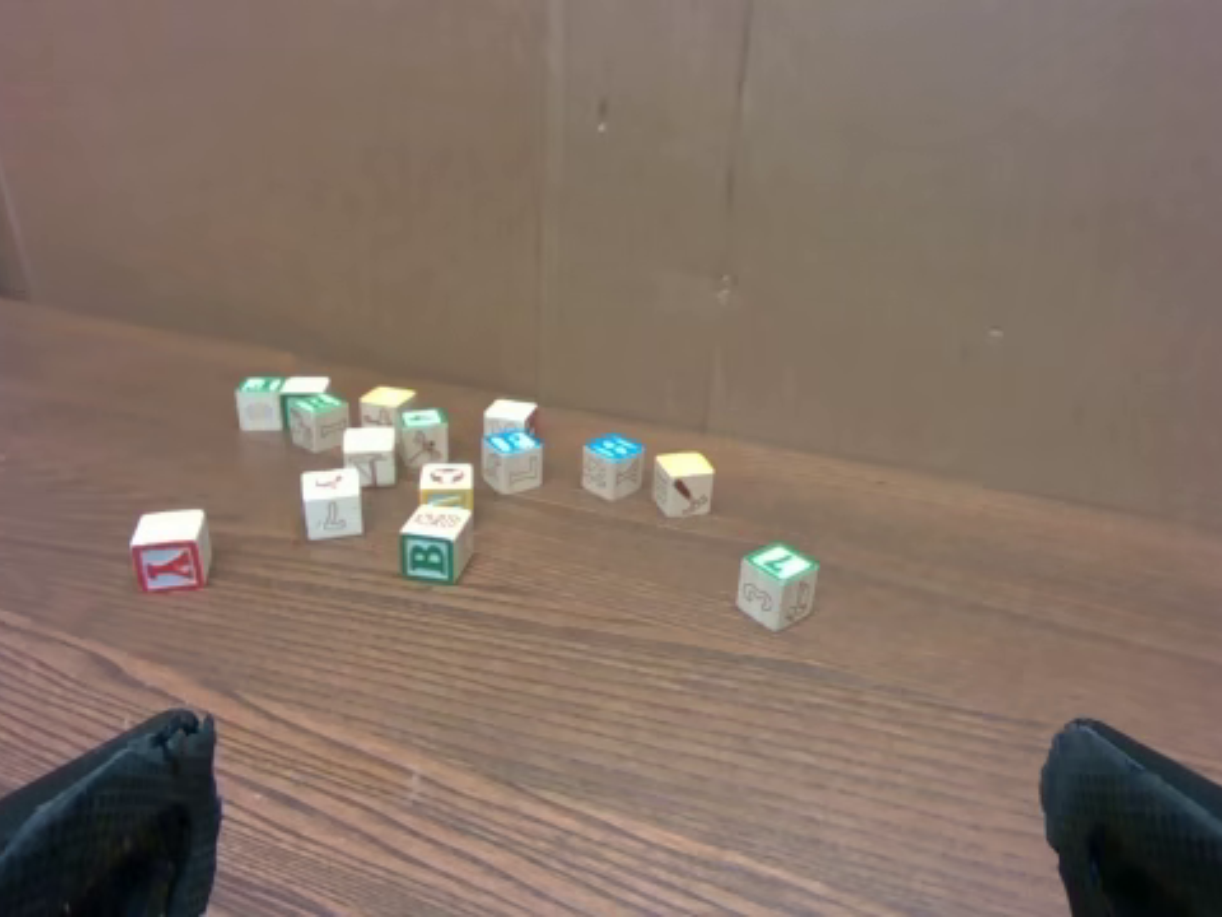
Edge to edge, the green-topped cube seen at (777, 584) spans 3.9 cm.
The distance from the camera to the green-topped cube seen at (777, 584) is 41.5 cm.
